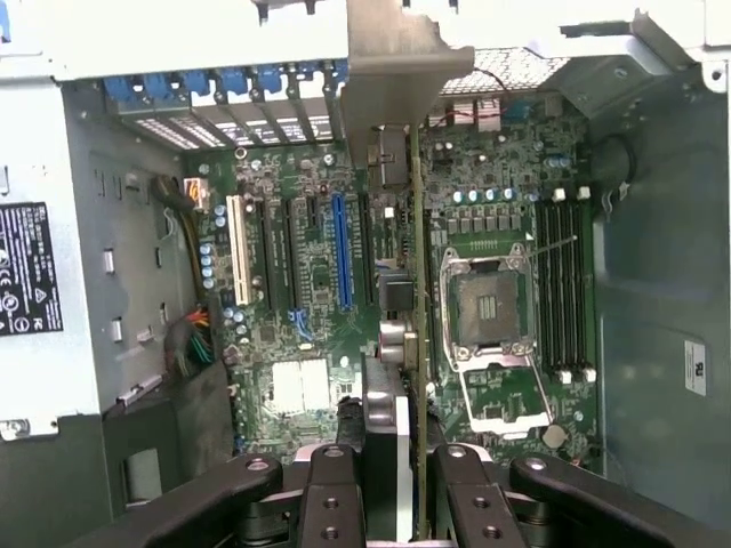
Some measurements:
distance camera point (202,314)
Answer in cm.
34.2
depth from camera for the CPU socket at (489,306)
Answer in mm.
371
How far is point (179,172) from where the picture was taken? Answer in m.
0.353
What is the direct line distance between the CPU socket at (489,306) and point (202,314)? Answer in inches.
9.0
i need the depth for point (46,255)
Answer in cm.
21.9
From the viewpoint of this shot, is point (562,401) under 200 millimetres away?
No.
